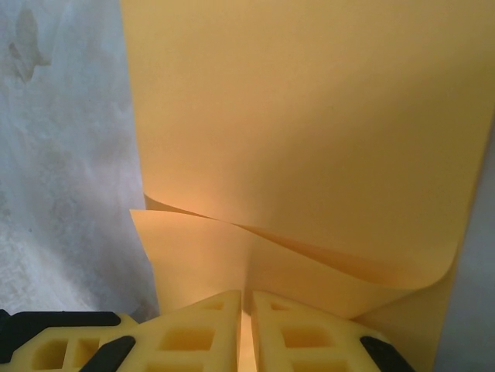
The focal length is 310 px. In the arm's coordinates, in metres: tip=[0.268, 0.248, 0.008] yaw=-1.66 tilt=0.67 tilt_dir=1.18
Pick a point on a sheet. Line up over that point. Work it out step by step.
Sheet: at (308, 132)
Going straight down, the gripper lands at: (249, 304)
Error right in the picture: about 0.017 m
Error up in the picture: about 0.053 m
Picture right, in the arm's axes = (cos(yaw), sin(yaw)) = (cos(-1.66), sin(-1.66)) = (-0.089, -0.996)
Picture up, in the arm's axes = (-sin(yaw), cos(yaw)) = (0.996, -0.089)
Move = error right * picture right + error up * picture up = 0.017 * (-0.089, -0.996) + 0.053 * (0.996, -0.089) = (0.051, -0.022) m
New position = tip + move = (0.268, 0.248) + (0.051, -0.022) = (0.319, 0.226) m
Length of the move = sqrt(0.051^2 + (-0.022)^2) = 0.056 m
Lined up before moving (within 0.02 m)? 0.056 >= 0.02, so no
